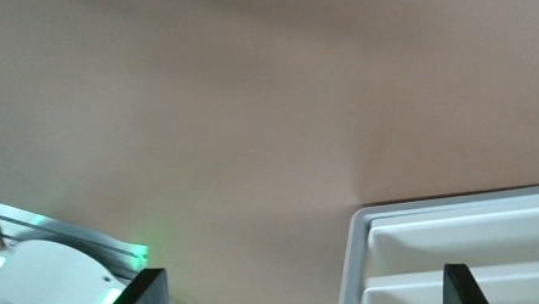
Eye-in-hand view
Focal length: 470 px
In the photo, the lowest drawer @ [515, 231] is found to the right of the gripper.
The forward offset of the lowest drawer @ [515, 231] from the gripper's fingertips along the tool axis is 10 inches.
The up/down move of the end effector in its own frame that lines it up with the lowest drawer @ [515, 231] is 3 inches down.
